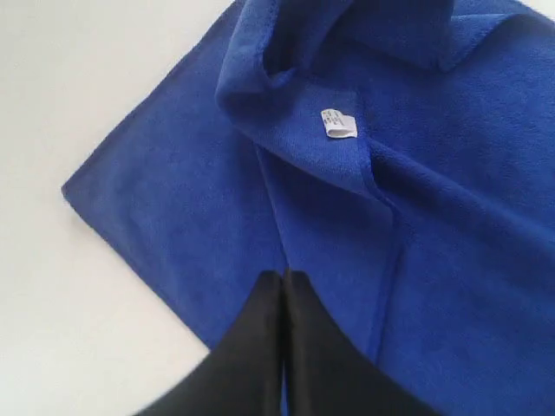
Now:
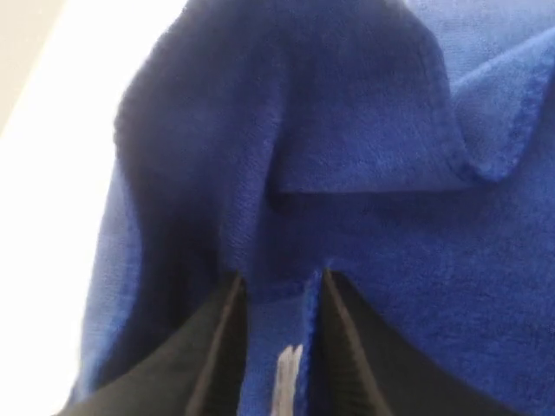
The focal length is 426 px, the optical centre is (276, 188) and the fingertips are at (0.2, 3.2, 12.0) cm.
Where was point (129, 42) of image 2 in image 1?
out of view
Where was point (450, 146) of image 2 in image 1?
[436, 47]
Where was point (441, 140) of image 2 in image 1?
[433, 42]
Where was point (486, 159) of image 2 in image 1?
[444, 60]
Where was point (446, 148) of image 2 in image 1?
[433, 47]
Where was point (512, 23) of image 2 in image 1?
[482, 3]
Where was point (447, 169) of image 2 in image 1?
[429, 57]
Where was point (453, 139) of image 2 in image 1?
[439, 44]
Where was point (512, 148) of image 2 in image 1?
[455, 59]
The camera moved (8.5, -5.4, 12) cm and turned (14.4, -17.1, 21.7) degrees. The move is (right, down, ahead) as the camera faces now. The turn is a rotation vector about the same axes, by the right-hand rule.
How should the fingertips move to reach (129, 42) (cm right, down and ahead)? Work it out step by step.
In image 1: out of view, so can't triangulate
Depth ≈ 29.5 cm
Right of the camera ≈ -10.0 cm
Down from the camera ≈ -10.0 cm
Offset = (right, down, depth) − fingertips = (-10.0, -10.0, 29.5) − (0.2, 3.2, 12.0) = (-10.2, -13.2, 17.5) cm
Between the fingers? no
